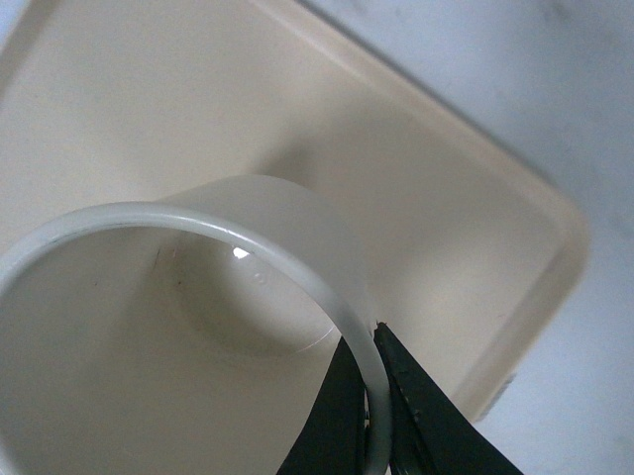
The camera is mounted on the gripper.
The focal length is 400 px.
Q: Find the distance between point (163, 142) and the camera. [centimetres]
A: 20.0 cm
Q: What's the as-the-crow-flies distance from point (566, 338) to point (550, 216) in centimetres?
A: 6.7 cm
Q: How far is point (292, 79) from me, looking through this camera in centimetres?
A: 19.5 cm
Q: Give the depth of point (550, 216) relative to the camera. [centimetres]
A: 19.8 cm
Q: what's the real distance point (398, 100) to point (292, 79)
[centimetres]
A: 5.3 cm
